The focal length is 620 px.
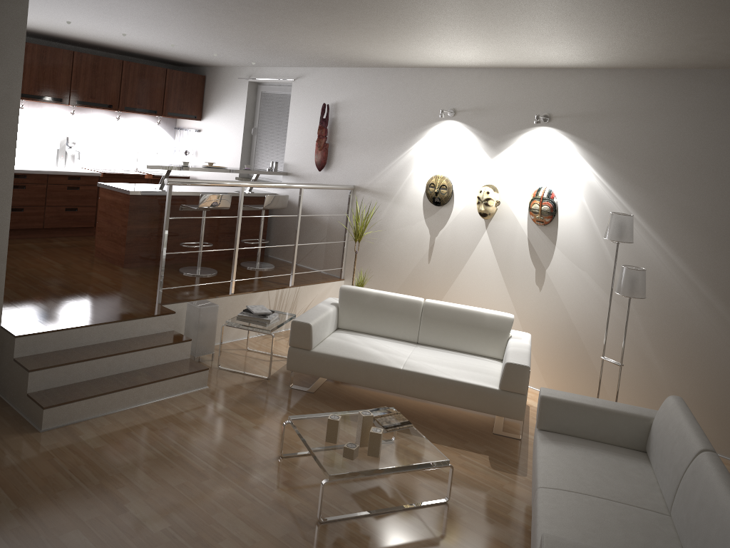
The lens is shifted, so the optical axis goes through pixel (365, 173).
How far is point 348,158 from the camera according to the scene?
6.96 metres

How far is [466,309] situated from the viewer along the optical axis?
506 centimetres

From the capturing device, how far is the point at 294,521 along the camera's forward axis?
10.5 ft

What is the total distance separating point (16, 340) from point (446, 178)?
382cm

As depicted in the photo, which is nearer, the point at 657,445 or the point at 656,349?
the point at 657,445

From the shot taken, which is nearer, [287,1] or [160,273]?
[287,1]

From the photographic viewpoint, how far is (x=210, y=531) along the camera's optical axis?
9.98ft

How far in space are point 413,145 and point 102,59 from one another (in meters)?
4.05

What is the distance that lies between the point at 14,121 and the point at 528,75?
13.5 feet

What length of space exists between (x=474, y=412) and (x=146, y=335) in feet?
8.55

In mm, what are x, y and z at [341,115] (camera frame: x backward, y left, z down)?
(-7066, 270, -665)

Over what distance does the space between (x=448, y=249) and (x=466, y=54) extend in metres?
1.93

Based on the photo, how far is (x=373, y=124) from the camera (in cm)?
675

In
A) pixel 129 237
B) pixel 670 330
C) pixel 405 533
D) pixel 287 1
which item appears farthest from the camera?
pixel 129 237

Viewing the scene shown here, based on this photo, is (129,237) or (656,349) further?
(129,237)

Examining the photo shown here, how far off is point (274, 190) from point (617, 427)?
5.02 meters

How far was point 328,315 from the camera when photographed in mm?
5052

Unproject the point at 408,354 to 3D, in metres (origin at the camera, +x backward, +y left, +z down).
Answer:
(-4.79, -0.34, 1.38)

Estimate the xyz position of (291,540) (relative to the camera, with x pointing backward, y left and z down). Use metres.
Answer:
(-3.04, 0.36, 1.78)

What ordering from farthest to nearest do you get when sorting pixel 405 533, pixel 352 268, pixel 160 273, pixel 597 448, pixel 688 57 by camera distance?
pixel 352 268 → pixel 160 273 → pixel 688 57 → pixel 597 448 → pixel 405 533

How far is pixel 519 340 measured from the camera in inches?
191

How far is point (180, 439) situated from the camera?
3.89m

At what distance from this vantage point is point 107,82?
25.2 feet
